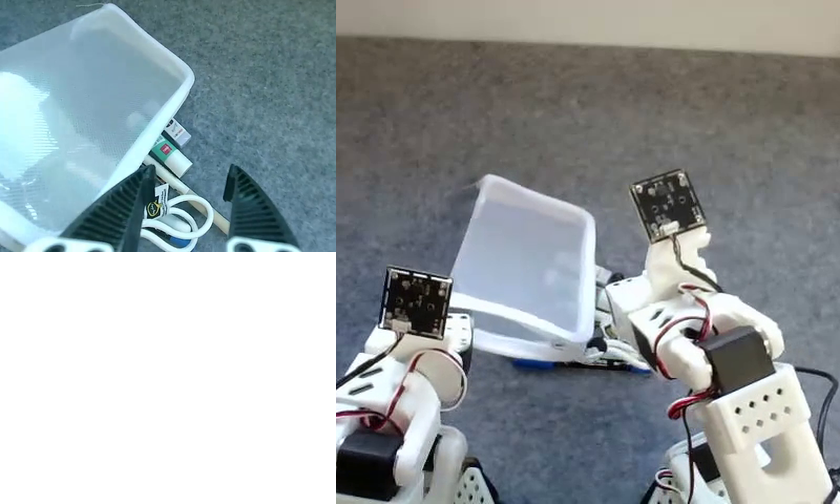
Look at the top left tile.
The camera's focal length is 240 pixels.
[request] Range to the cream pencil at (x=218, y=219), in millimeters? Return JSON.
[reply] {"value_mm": 223}
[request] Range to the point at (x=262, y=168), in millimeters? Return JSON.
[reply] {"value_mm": 244}
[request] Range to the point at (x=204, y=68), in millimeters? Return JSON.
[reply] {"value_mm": 280}
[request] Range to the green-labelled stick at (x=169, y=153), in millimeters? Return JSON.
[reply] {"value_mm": 233}
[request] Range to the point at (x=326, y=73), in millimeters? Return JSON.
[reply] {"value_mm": 275}
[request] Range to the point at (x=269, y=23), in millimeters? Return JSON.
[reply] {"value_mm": 297}
